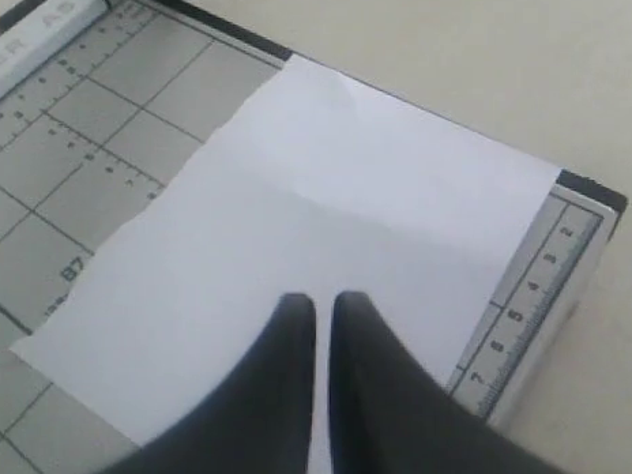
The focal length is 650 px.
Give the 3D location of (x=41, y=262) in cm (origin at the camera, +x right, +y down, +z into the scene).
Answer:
(-8.4, 0.8, 20.5)

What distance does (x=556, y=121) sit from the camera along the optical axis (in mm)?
251

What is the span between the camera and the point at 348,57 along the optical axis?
283 millimetres

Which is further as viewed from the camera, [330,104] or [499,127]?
[499,127]

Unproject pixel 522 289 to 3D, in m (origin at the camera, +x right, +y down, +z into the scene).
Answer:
(0.055, 0.014, 0.177)

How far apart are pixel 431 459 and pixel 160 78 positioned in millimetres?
201

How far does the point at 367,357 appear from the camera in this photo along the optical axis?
93 millimetres

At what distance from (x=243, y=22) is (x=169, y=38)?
65 mm

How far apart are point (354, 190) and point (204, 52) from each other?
0.087 metres

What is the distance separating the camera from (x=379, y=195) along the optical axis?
197 mm

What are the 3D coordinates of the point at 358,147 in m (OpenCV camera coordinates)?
(0.014, -0.028, 0.207)

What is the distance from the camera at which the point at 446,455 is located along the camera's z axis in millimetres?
68

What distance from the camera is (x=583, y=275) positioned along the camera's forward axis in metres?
0.181

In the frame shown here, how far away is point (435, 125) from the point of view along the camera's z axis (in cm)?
20.8

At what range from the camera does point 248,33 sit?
9.56 inches

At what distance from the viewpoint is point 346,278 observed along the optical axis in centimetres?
18.5

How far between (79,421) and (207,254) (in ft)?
0.182

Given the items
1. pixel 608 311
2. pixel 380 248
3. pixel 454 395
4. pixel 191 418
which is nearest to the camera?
pixel 191 418

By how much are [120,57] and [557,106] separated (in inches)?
6.68

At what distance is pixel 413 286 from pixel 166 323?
70mm

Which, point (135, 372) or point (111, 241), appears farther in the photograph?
point (111, 241)

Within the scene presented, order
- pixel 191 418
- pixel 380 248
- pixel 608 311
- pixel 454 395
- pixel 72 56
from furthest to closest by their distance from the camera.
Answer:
pixel 72 56, pixel 608 311, pixel 380 248, pixel 454 395, pixel 191 418

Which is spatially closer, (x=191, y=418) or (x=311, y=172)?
(x=191, y=418)
